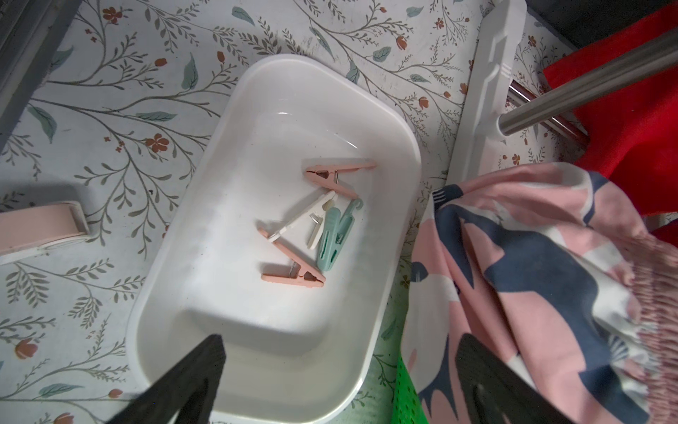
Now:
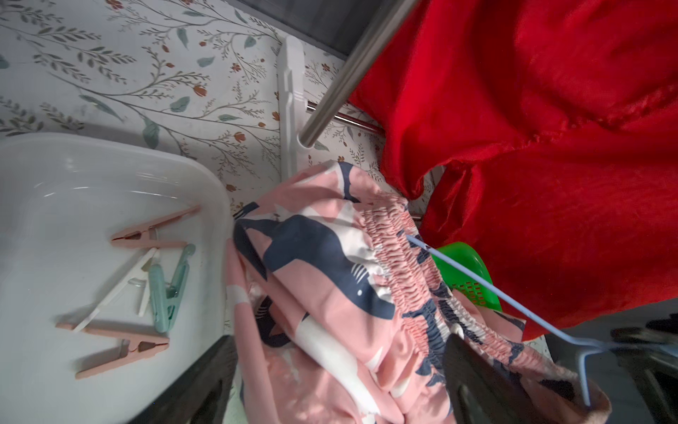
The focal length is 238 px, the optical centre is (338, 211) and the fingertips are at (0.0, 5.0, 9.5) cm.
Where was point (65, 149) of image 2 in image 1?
[309, 76]
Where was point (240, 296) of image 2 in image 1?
[453, 294]
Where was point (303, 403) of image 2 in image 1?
out of view
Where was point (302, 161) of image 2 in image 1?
[491, 150]
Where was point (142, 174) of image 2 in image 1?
[349, 118]
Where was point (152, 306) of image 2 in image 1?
[320, 243]
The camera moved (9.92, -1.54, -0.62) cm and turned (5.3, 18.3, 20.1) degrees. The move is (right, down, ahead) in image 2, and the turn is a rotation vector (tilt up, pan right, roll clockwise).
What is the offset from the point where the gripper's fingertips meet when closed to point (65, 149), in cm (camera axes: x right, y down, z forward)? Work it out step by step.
Same point in image 1: (309, 76)
Lens distortion: small
Corrected for the turn = (309, 76) rotated by (-5.3, -18.3, -20.1) degrees = (184, 122)
Disparity in x = 184 - 65 = 119 px
Pixels from centre = 184 - 338 = -154 px
Depth = (focal length * move right - pixels from centre * move ahead) / disparity = (238 * 9.92 - (-154) * (-0.62)) / 119 = (2360.96 - 95.48) / 119 = 2265.48 / 119 = 19.0 cm
Right of the camera: about -21.9 cm
Down from the camera: about -4.7 cm
From the fingertips = (right, down, depth) - fingertips = (-21.9, -4.7, 19.0) - (0.0, 5.0, 9.5) = (-21.9, -9.7, 9.5) cm
Would the fingertips close on that exact spot? no
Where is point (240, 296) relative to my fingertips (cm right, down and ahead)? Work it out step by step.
Same point in image 1: (453, 294)
Lens distortion: small
Corrected for the turn = (453, 294) rotated by (-5.3, -18.3, -20.1) degrees = (395, 280)
Disparity in x = 395 - 240 = 155 px
Pixels from centre = 395 - 338 = 57 px
Depth = (focal length * move right - pixels from centre * move ahead) / disparity = (238 * 9.92 - 57 * (-0.62)) / 155 = (2360.96 - (-35.34)) / 155 = 2396.3 / 155 = 15.5 cm
Right of the camera: about -6.4 cm
Down from the camera: about 5.2 cm
From the fingertips = (right, down, depth) - fingertips = (-6.4, 5.2, 15.5) - (0.0, 5.0, 9.5) = (-6.4, 0.2, 6.0) cm
Would the fingertips close on that exact spot? no
